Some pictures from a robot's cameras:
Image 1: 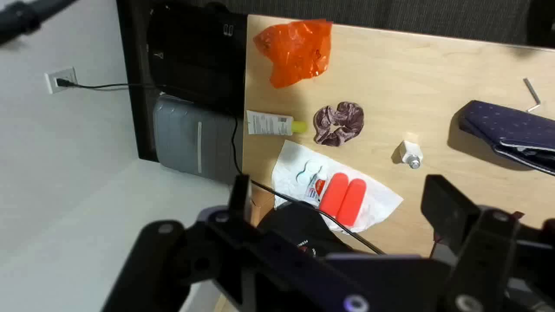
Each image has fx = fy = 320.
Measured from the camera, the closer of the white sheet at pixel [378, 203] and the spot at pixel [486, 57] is the spot at pixel [486, 57].
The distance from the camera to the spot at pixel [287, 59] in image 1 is 57.0 cm.
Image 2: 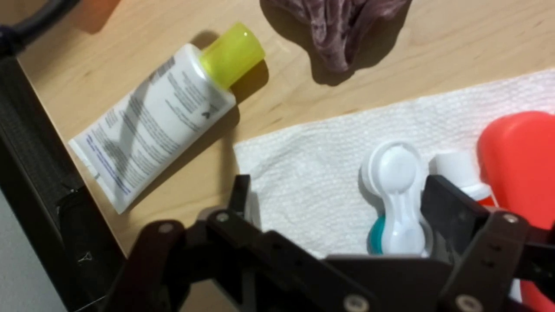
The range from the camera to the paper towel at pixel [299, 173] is 17.9 cm.
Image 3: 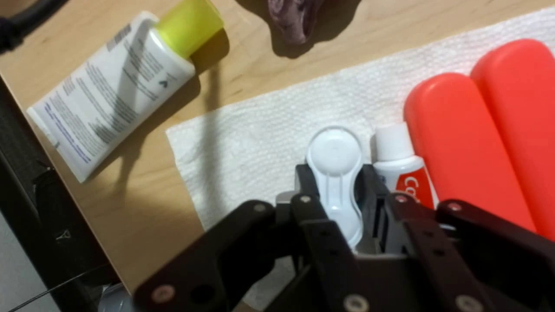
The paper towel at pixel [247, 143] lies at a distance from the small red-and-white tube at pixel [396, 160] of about 8.2 cm.
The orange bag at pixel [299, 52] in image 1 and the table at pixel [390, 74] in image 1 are 16.8 cm apart.
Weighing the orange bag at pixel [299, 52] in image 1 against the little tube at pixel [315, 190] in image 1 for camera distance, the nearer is the orange bag.
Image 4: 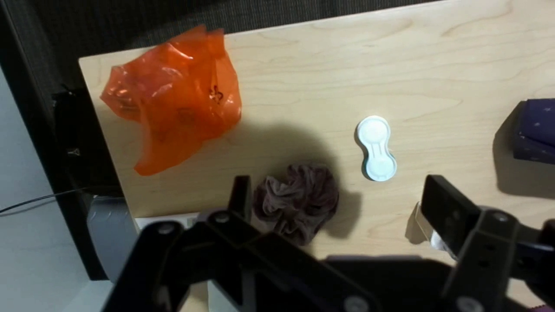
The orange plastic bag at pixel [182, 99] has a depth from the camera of 29.4 cm.
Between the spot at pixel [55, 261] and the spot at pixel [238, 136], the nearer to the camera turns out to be the spot at pixel [238, 136].
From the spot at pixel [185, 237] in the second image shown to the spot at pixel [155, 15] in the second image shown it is 13.9 cm.
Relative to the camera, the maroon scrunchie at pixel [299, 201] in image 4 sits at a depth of 31.1 cm.
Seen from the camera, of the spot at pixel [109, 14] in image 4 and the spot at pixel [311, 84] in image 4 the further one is the spot at pixel [109, 14] in image 4.
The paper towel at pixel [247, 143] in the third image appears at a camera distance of 18.4 cm.
